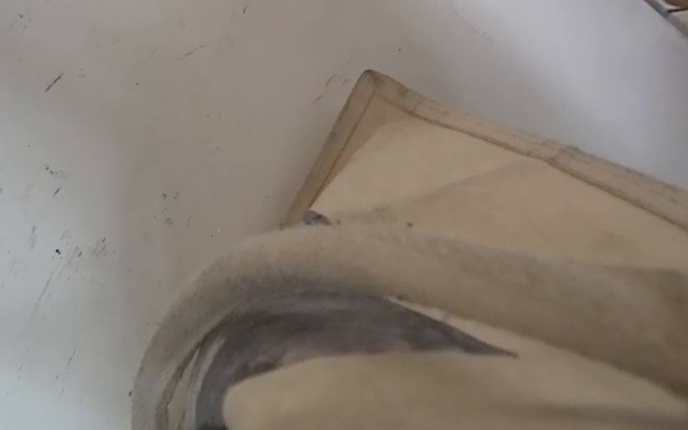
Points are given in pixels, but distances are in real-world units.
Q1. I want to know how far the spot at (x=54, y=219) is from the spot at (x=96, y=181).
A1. 2.8 cm

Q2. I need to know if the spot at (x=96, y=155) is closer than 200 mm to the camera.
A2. nope

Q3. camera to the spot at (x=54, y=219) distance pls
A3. 26.7 cm

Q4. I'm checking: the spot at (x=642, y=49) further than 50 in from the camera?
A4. nope

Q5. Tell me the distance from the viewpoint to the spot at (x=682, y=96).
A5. 58.5 cm

